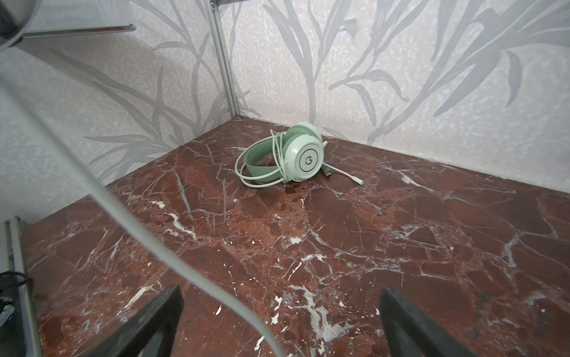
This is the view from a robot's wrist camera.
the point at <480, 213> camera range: 37 cm.
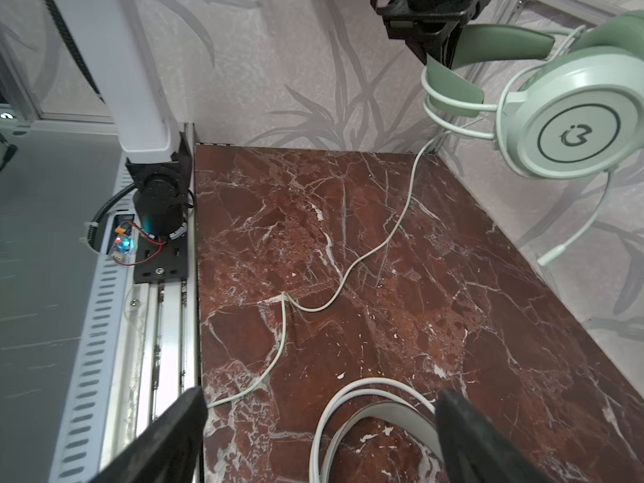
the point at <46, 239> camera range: 39 cm.
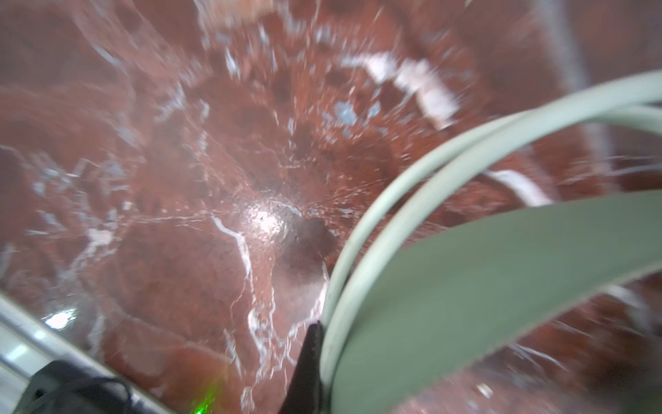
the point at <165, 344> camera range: 14 cm.
